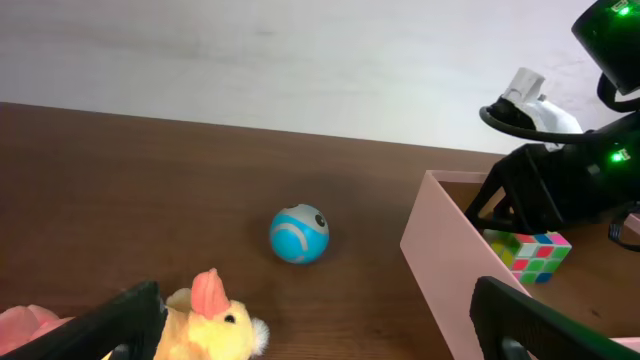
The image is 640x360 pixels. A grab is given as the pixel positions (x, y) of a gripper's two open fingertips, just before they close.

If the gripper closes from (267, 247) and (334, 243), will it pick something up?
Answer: Yes

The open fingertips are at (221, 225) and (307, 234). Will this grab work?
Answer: No

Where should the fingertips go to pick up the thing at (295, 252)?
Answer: [[256, 231], [342, 243]]

